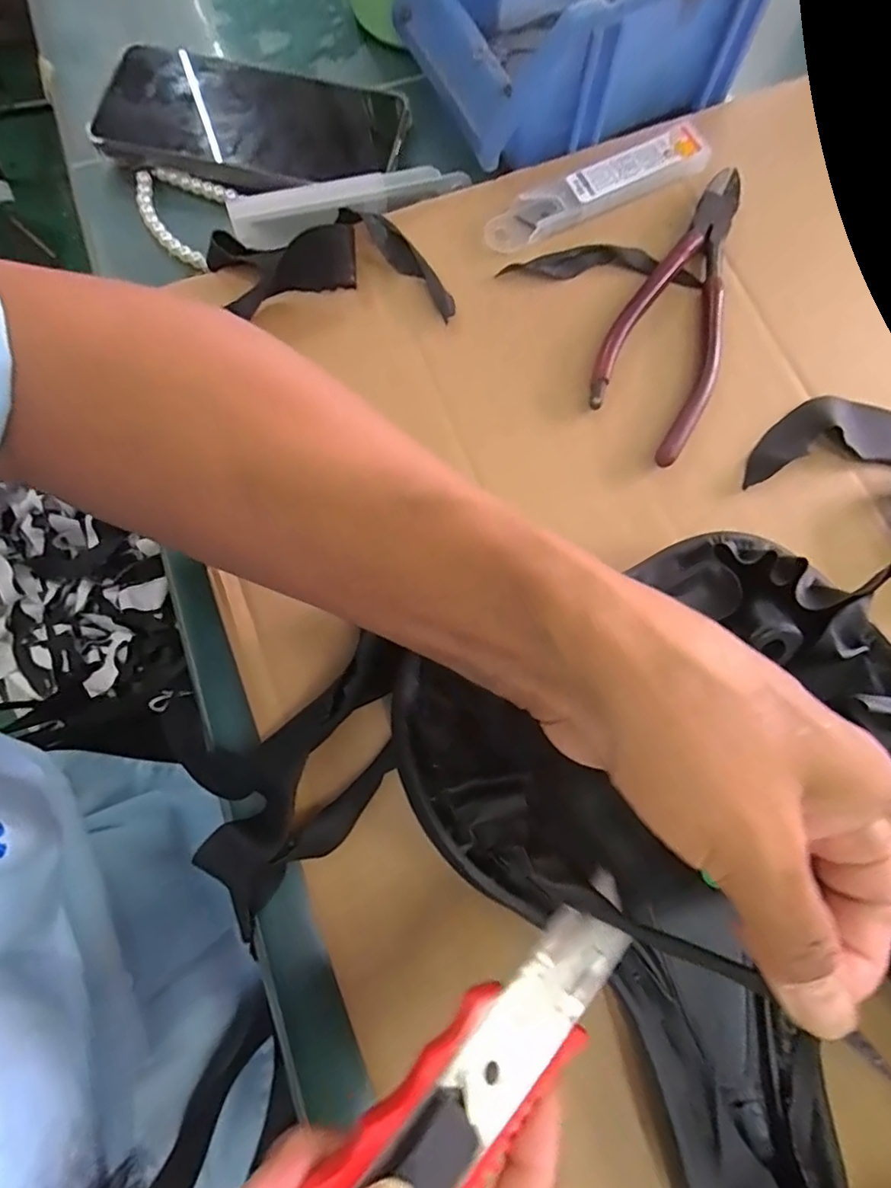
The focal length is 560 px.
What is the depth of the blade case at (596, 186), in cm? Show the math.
Edge pixels: (484, 242), (704, 139)
Physical size across the line of sight ~ 12.7 cm
Size in the image = sqrt((704 - 484)**2 + (242 - 139)**2) = 243 px
Distance from the camera = focal length * physical size / size in the image = 560 * 12.7 / 243 = 29.3 cm
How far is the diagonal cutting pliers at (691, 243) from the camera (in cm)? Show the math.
Edge pixels: (716, 175), (599, 407)
Physical size across the line of sight ~ 12.9 cm
Size in the image = sqrt((716 - 599)**2 + (407 - 175)**2) = 260 px
Distance from the camera = focal length * physical size / size in the image = 560 * 12.9 / 260 = 27.8 cm
